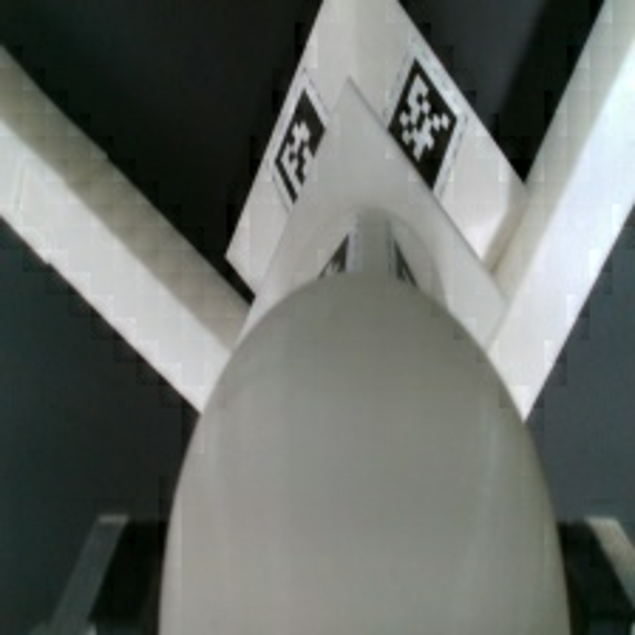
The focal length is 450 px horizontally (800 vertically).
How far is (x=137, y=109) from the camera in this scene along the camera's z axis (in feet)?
0.621

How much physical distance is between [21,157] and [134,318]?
0.052 meters

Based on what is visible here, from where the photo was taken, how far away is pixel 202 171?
0.191 m

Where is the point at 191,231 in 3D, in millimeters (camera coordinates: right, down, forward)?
(-58, -20, 197)

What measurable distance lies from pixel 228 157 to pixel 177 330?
0.047 metres

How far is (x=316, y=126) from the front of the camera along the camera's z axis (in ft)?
0.566

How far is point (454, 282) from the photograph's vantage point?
4.97 inches

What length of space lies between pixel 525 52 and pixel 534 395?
72 millimetres

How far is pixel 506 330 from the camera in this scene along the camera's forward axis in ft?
0.523

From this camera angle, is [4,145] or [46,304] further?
[46,304]

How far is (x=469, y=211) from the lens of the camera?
16.6cm

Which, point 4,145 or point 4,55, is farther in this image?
point 4,55

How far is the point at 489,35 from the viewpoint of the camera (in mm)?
169

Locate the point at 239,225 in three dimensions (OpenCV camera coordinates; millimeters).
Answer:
(-34, -20, 186)

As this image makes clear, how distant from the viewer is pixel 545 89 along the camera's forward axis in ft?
0.559

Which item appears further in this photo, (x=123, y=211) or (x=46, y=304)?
(x=46, y=304)

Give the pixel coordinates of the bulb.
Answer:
(355,426)

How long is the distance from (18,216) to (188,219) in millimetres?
63
